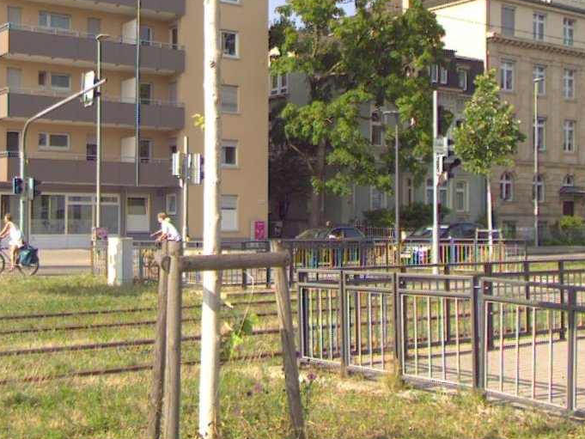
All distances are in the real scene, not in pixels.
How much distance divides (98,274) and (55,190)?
23109 mm

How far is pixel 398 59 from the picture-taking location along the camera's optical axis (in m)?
54.7

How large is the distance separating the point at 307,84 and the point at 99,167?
44.6 ft

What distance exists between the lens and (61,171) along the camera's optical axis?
37602 millimetres

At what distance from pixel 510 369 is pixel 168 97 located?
36.3 meters

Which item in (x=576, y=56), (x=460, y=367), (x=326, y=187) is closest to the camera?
(x=460, y=367)

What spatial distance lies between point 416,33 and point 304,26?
5653mm

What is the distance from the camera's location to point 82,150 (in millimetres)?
40079

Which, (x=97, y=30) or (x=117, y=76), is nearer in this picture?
(x=97, y=30)

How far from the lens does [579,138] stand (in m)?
68.3

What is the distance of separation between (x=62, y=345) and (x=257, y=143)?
3663cm

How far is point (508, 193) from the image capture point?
205 feet

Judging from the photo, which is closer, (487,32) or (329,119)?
(329,119)

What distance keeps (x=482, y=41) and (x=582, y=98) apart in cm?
1203

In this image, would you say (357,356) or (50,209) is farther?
(50,209)

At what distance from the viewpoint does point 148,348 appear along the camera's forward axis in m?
9.46

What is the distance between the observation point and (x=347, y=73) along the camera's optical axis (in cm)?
4836

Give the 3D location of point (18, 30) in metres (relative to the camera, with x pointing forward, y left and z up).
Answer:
(36.10, 12.16, 8.13)

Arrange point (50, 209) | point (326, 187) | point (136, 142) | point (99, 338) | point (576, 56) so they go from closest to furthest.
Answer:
point (99, 338), point (50, 209), point (136, 142), point (326, 187), point (576, 56)

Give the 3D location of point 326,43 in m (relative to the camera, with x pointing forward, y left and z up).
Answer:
(48.74, -1.74, 9.53)

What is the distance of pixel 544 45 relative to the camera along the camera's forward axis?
65.2m

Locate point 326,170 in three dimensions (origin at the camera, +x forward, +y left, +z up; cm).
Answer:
(5284, -191, 286)

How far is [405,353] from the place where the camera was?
907 cm
